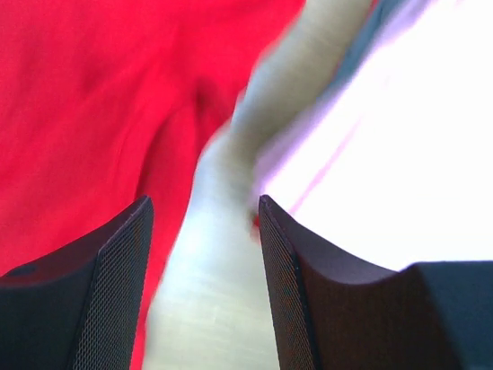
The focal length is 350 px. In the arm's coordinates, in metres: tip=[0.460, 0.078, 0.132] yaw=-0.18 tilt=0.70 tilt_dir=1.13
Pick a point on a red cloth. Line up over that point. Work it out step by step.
Red cloth: at (91, 62)
Spot straight below the gripper: (176, 154)
Error right in the picture ~ -0.054 m
Error up in the picture ~ 0.064 m
Picture right, in the arm's axes = (cos(yaw), sin(yaw)) = (cos(-0.18), sin(-0.18)) = (0.984, -0.179)
Picture up, in the arm's axes = (-sin(yaw), cos(yaw)) = (0.179, 0.984)
Move = error right * picture right + error up * picture up = -0.054 * (0.984, -0.179) + 0.064 * (0.179, 0.984) = (-0.042, 0.073) m
New position = tip + move = (0.460, 0.078) + (-0.042, 0.073) = (0.418, 0.151) m
Length of the move = sqrt((-0.042)**2 + 0.073**2) = 0.084 m
Already lined up (within 0.02 m)? 0.084 >= 0.02, so no
